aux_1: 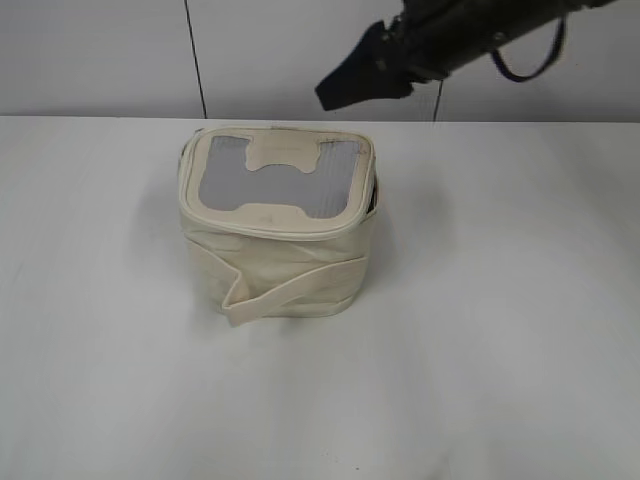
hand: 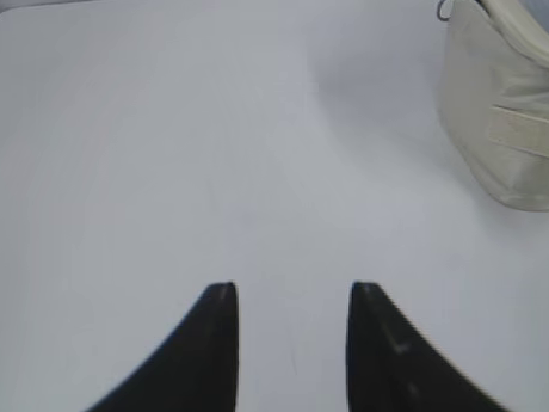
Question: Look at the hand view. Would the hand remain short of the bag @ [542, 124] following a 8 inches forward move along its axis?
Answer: Yep.

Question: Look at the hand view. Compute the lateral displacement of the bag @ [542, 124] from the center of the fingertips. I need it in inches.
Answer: 6.8 inches right.

